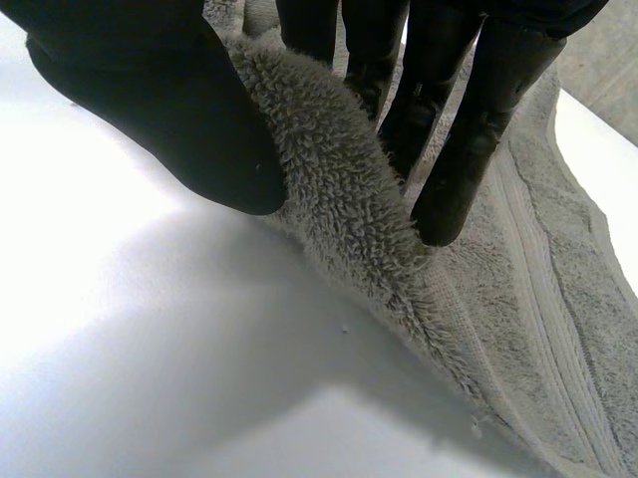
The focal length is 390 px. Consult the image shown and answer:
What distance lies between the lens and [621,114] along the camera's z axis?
56.4 centimetres

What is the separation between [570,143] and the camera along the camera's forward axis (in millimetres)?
479

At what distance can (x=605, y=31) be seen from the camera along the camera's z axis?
0.56 meters

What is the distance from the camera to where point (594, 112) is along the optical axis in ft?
1.93

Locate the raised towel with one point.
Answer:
[339, 190]

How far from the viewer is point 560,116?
1.749 feet

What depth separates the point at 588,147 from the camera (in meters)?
0.49
